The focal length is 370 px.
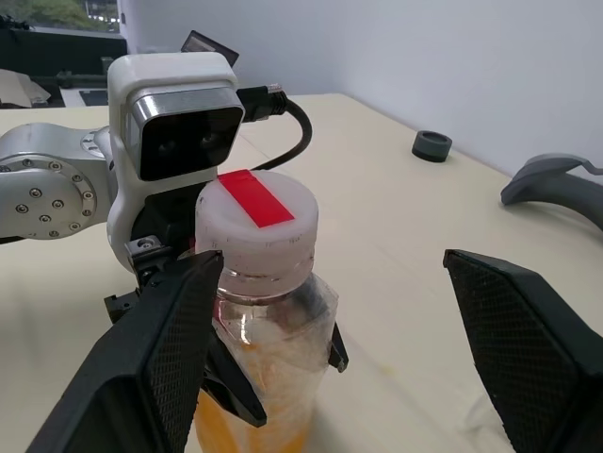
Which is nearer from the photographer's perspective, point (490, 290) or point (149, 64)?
point (490, 290)

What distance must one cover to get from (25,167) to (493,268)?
0.22 metres

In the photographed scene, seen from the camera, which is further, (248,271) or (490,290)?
(248,271)

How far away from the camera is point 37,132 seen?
20.1 centimetres

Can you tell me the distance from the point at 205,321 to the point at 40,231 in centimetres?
17.1

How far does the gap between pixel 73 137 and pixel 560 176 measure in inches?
22.97

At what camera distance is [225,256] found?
4.94 inches

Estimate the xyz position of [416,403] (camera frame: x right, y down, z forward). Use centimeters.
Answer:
(8.7, 12.9, 26.8)

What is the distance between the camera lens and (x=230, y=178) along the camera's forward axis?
0.15m

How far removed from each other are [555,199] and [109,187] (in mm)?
574

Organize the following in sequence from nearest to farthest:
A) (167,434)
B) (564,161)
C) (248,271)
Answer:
(167,434)
(248,271)
(564,161)

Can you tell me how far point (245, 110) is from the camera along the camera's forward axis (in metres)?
0.16

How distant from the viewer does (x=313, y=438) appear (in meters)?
0.23

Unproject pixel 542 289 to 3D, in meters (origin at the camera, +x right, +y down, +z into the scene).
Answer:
(0.048, 0.012, 0.072)

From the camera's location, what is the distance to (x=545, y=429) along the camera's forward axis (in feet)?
0.21

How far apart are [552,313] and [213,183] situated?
0.12 meters

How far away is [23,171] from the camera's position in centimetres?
18.8

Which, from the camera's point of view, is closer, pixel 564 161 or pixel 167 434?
pixel 167 434

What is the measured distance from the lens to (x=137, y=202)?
0.17 metres

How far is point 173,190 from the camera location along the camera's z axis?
172mm

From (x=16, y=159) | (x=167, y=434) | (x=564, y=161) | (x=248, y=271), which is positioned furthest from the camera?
(x=564, y=161)

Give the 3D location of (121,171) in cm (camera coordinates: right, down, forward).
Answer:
(-7.7, -2.4, 16.1)

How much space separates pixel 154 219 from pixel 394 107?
749mm
